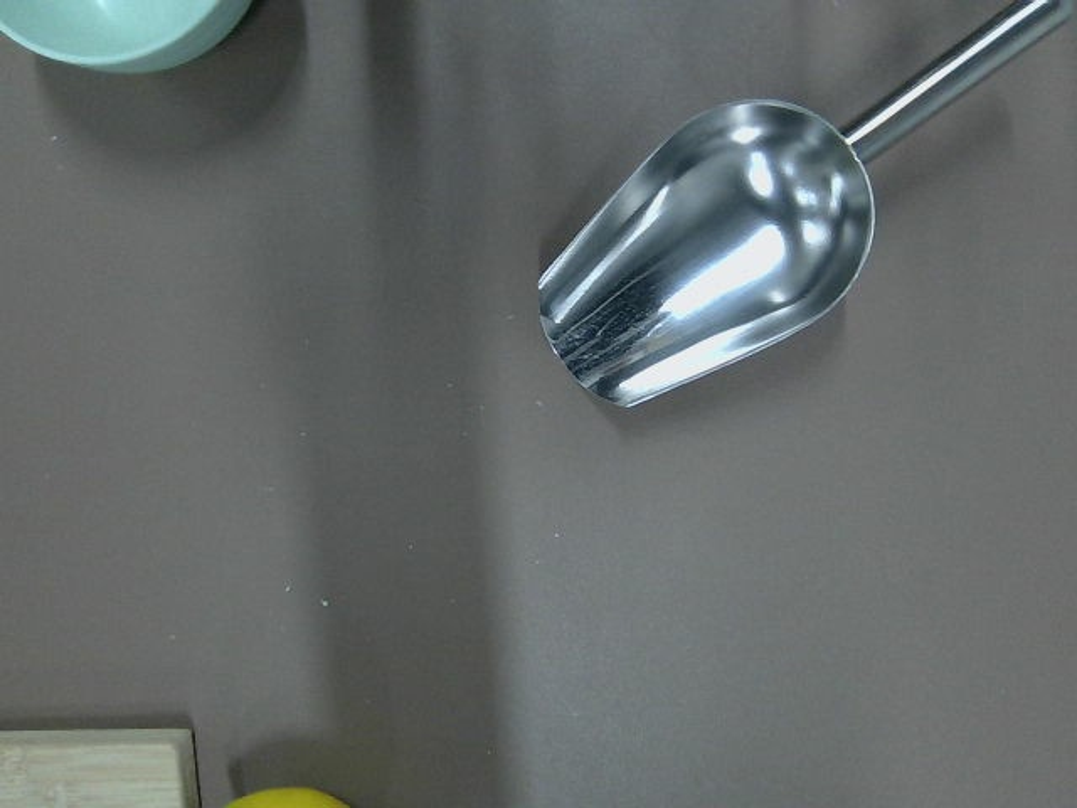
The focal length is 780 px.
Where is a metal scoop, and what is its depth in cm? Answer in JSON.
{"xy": [734, 236], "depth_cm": 33.8}
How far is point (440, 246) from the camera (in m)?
0.37
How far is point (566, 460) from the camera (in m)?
0.37
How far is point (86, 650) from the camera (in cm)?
39.0
